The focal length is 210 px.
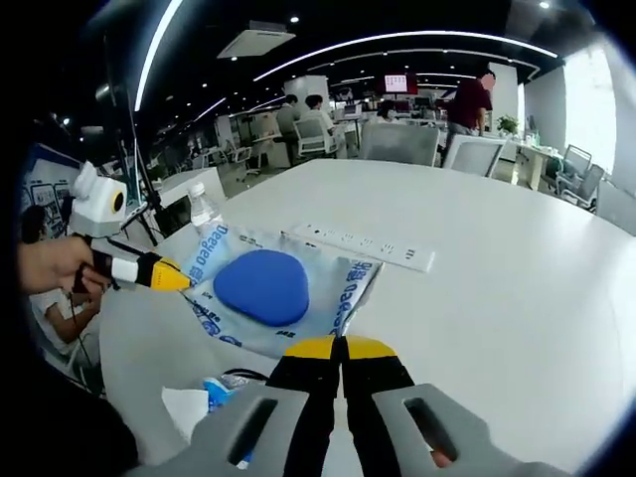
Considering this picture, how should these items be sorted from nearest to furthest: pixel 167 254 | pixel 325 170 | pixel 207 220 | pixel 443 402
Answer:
pixel 443 402, pixel 207 220, pixel 167 254, pixel 325 170

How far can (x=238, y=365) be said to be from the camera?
21.6cm

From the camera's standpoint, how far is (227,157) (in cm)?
423.7

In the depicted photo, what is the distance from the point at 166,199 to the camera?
149.7 centimetres

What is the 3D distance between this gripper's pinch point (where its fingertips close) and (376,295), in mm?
172

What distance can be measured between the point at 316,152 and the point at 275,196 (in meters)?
2.46

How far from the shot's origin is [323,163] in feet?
3.23

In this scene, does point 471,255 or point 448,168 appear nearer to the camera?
point 471,255

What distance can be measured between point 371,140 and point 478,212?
2.645ft

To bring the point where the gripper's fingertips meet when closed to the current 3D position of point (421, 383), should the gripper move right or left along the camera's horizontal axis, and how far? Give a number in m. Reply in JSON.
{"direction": "right", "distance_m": 0.080}

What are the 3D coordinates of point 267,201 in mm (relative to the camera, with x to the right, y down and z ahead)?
(-226, -136, 660)

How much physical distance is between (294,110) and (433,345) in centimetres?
356.2

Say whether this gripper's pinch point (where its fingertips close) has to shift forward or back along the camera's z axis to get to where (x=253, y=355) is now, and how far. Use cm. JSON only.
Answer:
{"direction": "forward", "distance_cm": 10.1}

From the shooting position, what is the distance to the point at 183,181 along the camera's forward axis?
1673mm

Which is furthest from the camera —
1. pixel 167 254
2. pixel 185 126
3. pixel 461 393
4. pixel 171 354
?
pixel 185 126

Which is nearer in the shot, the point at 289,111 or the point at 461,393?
the point at 461,393

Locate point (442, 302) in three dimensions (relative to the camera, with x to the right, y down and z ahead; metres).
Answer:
(0.149, 0.084, 0.261)

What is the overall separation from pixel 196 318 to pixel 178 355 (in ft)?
0.25

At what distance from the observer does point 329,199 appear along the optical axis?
0.59 meters

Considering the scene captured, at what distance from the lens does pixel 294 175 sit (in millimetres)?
873

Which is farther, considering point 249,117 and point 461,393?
point 249,117

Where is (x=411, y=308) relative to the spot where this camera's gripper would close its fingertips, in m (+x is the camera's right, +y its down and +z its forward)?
(0.091, 0.034, 0.136)

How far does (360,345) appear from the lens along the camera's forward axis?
97mm

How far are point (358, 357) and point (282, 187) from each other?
29.56 inches

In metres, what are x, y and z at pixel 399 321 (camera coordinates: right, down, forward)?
(0.082, 0.102, 0.250)

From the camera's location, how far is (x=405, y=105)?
2679 millimetres

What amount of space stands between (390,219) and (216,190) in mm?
2059
